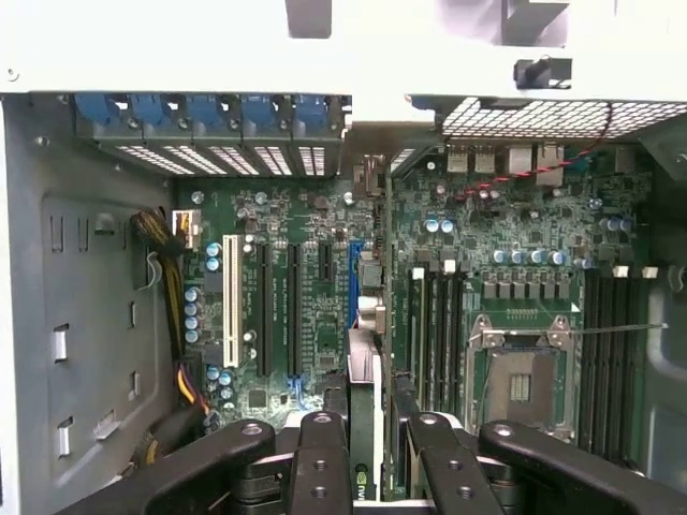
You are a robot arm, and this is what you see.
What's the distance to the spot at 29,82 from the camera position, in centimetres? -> 12.9 cm, roughly.
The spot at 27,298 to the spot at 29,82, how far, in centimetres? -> Close to 7.2 cm.
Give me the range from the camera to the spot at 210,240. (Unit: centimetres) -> Maybe 28.1 cm.
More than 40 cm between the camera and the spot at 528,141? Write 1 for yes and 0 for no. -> 0
